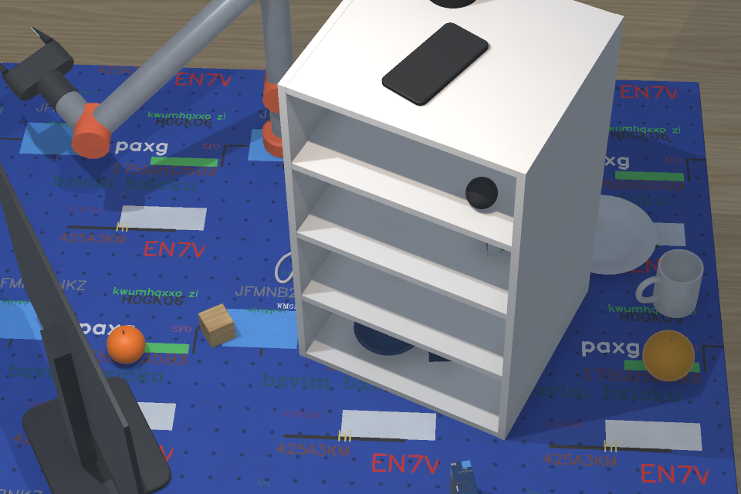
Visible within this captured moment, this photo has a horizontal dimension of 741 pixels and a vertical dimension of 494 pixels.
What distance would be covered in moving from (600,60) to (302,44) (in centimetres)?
201.9

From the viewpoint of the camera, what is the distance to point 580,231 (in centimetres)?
250.5

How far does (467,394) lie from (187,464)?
17.12 inches

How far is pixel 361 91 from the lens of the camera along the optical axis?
219.0cm

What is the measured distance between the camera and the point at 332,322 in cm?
267.8

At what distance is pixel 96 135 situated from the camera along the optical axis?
2.646 metres

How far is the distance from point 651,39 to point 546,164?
2.100m

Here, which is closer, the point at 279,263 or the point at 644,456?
the point at 644,456

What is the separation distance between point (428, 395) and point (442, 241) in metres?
0.296

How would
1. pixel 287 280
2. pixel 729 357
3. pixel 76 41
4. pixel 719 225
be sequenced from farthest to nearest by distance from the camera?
pixel 76 41
pixel 719 225
pixel 729 357
pixel 287 280

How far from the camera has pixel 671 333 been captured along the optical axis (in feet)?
8.470

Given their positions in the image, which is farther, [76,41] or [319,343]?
[76,41]

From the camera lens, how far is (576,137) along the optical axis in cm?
227.0

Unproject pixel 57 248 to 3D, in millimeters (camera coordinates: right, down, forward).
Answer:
(-515, 3, 2799)

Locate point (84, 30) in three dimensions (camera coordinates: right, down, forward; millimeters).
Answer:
(-711, -538, 4231)

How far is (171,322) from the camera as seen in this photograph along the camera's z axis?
2.698 metres

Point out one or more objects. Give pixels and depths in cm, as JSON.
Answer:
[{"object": "phone", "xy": [434, 63], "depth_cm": 220.9}, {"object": "monitor", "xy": [90, 409], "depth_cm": 236.0}]

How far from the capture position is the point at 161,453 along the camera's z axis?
2528 millimetres
